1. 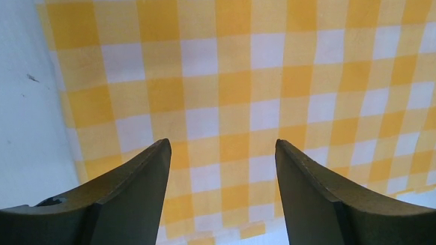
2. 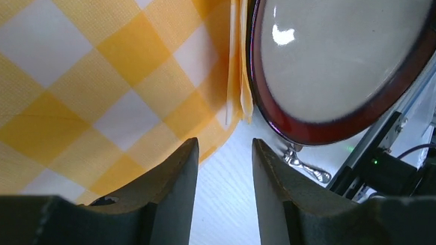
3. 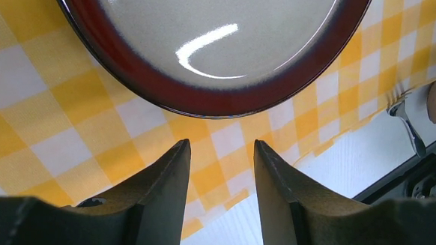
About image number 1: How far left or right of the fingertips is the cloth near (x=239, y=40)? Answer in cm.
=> Right: 1.1cm.
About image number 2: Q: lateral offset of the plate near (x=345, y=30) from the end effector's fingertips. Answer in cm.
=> Right: 9.8cm.
